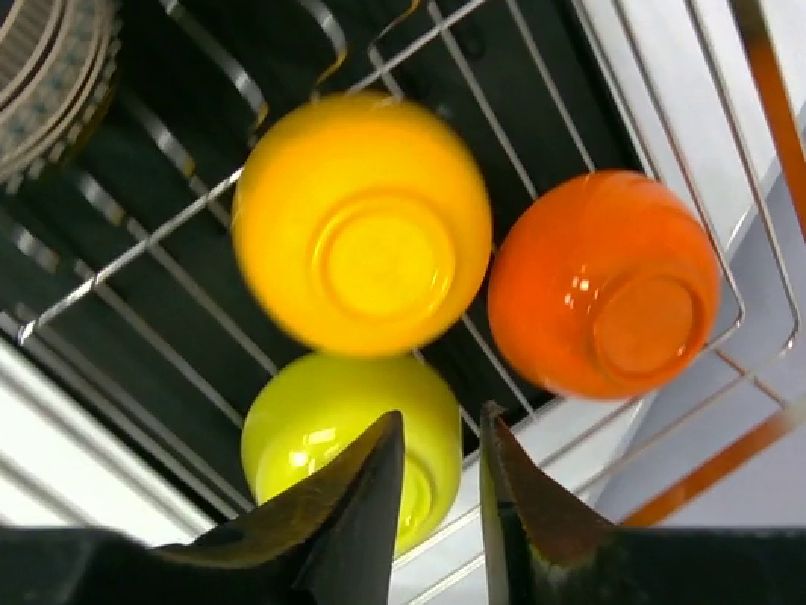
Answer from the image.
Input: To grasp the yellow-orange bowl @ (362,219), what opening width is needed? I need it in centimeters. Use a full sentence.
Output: The width across the yellow-orange bowl @ (362,219) works out to 9.7cm.
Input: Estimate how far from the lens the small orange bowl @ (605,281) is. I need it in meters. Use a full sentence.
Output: Measured from the camera, the small orange bowl @ (605,281) is 0.249m away.
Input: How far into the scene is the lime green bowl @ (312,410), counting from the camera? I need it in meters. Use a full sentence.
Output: The lime green bowl @ (312,410) appears at a camera distance of 0.262m.
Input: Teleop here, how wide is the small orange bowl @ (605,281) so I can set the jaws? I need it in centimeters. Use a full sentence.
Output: The physical width of the small orange bowl @ (605,281) comes out to 10.3cm.
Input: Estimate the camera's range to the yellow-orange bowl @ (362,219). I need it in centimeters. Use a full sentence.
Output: Looking through the camera, the yellow-orange bowl @ (362,219) is about 20.9cm away.
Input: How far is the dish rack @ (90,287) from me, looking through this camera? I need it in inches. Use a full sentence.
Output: The depth of the dish rack @ (90,287) is 10.9in.
